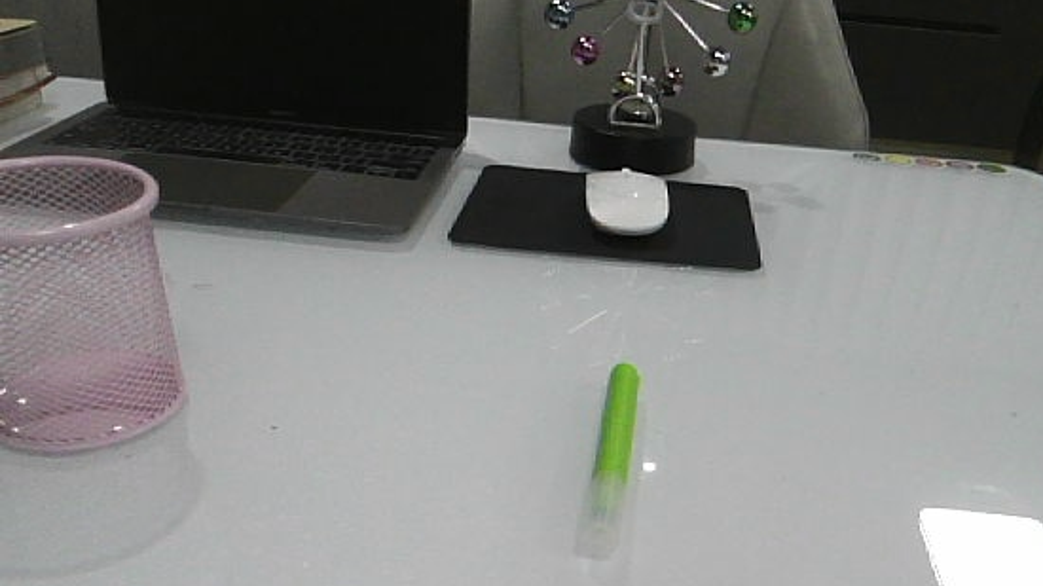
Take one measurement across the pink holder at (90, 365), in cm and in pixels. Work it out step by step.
Physical size ≈ 12.7 cm
Edges: (91, 160), (91, 446)
Apparent size = 446 - 160 = 286 px
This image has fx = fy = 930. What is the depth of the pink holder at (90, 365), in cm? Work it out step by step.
Distance from the camera = focal length × physical size / apparent size = 930 × 12.7 / 286 = 41.3 cm
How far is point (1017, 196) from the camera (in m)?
0.788
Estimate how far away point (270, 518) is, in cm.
36.9
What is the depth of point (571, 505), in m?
0.391
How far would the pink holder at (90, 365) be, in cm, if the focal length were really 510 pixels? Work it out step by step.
Distance from the camera = focal length × physical size / apparent size = 510 × 12.7 / 286 = 22.6 cm
